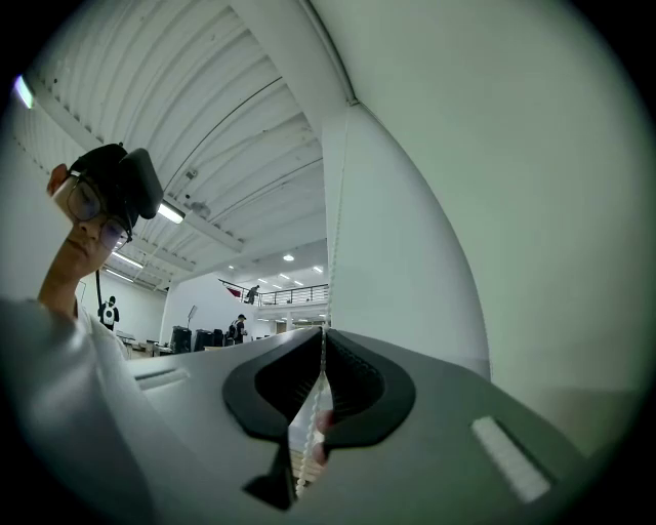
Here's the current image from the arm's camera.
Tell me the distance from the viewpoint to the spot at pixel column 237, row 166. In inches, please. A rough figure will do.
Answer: About 46 in.
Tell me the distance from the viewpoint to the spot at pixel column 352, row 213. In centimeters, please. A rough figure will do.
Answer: Maybe 31 cm.
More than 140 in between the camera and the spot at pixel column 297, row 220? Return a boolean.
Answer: false
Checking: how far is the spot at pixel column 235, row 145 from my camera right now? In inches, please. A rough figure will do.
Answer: Estimated at 39 in.
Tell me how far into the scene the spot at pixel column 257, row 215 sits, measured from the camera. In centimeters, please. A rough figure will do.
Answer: 175 cm from the camera.
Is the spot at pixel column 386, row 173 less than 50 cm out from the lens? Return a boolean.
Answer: true
